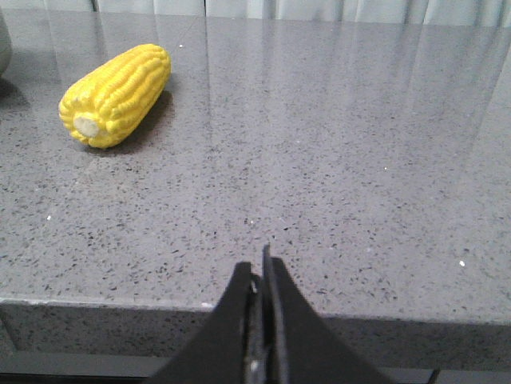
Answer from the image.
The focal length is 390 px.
- the 3d offset from hand to the corn in hand frame
[a] left: 107 millimeters, up: 24 millimeters, forward: 172 millimeters
[b] left: 107 millimeters, down: 24 millimeters, forward: 172 millimeters
[c] right: 107 millimeters, up: 24 millimeters, forward: 172 millimeters
[d] right: 107 millimeters, down: 24 millimeters, forward: 172 millimeters
- [a] left: 107 millimeters, up: 24 millimeters, forward: 172 millimeters
